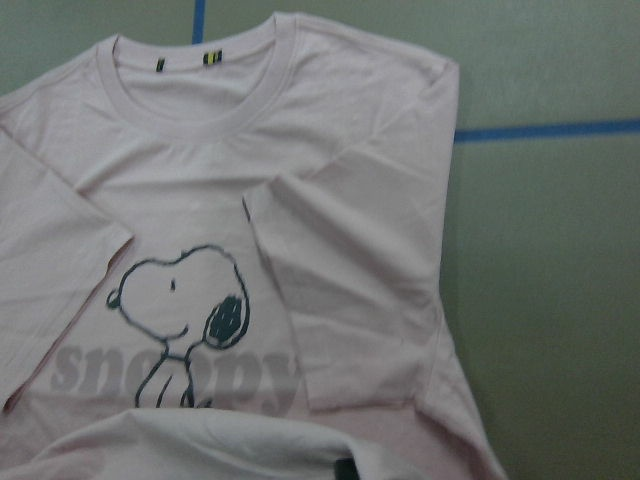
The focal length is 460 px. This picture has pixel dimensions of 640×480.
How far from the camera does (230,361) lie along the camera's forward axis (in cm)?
33.4

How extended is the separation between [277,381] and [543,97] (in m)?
0.28

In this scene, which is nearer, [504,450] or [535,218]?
[504,450]

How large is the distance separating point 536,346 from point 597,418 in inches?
2.09

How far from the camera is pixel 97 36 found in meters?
0.43

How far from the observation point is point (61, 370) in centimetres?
36.2

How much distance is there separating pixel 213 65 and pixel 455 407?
0.33 meters

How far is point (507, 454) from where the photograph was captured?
0.29 meters

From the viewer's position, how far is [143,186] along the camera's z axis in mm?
381

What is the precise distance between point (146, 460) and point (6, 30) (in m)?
0.43

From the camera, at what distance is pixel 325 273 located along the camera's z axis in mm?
332

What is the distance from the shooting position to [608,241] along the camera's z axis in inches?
11.86

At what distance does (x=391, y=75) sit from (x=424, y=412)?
0.799 feet

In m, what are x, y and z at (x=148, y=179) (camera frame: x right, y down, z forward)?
(-0.143, -0.049, 0.382)

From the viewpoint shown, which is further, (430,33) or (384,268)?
(430,33)

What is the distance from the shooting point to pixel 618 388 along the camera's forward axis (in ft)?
0.93

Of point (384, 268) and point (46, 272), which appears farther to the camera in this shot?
point (46, 272)

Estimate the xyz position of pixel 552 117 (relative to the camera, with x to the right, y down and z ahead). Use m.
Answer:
(0.163, -0.085, 0.326)

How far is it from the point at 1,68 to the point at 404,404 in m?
0.48

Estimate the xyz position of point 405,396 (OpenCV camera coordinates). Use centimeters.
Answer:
(5.6, 10.5, 30.6)

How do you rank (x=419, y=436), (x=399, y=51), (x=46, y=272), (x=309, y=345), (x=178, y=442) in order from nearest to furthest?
(x=178, y=442)
(x=419, y=436)
(x=309, y=345)
(x=399, y=51)
(x=46, y=272)

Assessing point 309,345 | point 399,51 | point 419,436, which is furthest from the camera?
point 399,51

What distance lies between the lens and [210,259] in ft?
1.17
